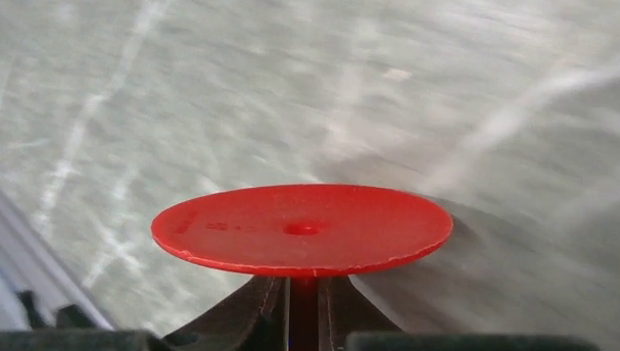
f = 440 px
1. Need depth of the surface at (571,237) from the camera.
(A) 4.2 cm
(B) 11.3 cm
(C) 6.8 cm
B
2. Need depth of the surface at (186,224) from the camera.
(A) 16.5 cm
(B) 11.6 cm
B
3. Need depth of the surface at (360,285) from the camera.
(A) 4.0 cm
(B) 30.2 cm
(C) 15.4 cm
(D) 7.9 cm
C
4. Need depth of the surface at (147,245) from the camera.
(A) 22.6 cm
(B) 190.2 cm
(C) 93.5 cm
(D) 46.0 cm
A
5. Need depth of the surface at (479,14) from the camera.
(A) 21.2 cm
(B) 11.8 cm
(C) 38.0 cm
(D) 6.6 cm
B
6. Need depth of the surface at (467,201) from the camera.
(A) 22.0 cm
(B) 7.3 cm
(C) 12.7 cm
C
